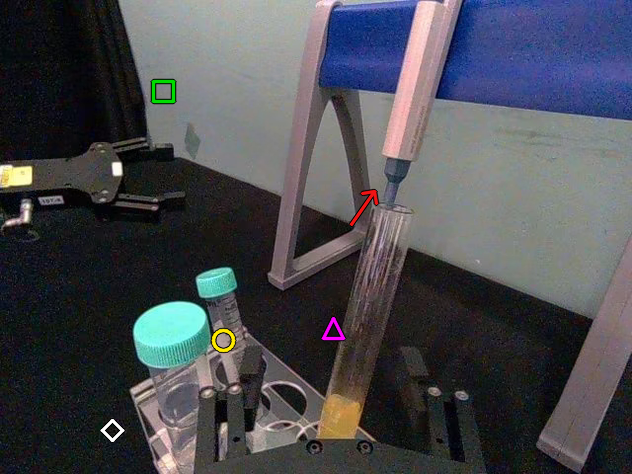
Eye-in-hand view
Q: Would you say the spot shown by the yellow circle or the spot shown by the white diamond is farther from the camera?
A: The spot shown by the white diamond.
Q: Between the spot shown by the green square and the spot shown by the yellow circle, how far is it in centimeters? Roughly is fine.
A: 76 cm.
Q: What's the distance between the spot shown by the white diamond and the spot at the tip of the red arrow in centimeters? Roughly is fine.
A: 38 cm.
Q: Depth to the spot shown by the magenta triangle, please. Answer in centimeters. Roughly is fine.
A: 36 cm.
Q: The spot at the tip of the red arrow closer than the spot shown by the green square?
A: Yes.
